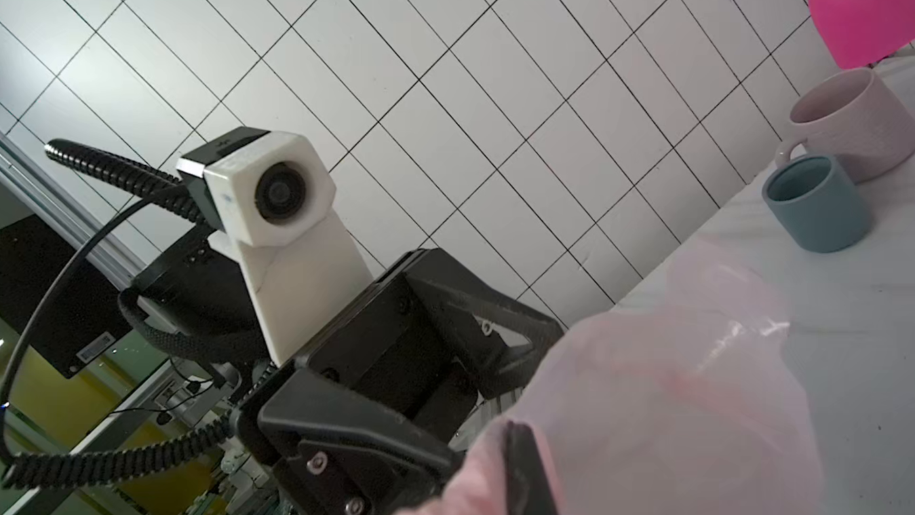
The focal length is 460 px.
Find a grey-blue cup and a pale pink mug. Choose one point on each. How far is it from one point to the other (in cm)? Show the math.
Grey-blue cup: at (810, 195), depth: about 44.8 cm
Pale pink mug: at (851, 121), depth: about 48.3 cm
Difference across the image: about 9.9 cm
Depth difference = 48.3 - 44.8 = 3.5 cm
Distance = sqrt(difference across the image^2 + depth difference^2) = sqrt(9.9^2 + 3.5^2) = 10.5 cm
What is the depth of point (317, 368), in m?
0.176
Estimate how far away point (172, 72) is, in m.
0.610
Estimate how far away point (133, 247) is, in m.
0.641
